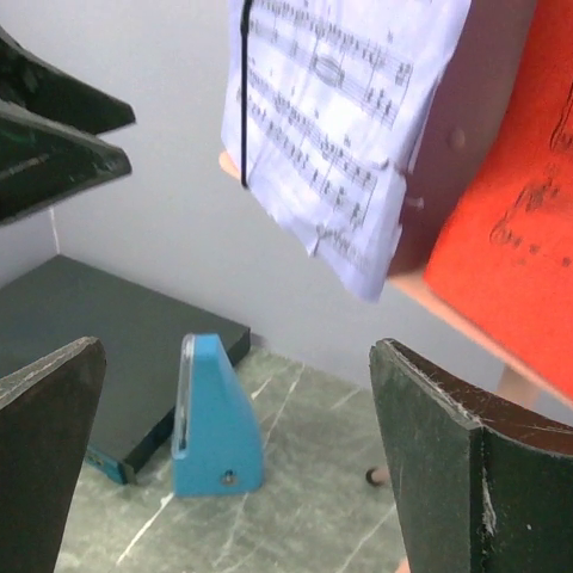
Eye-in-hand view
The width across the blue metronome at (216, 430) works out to 9.0 cm.
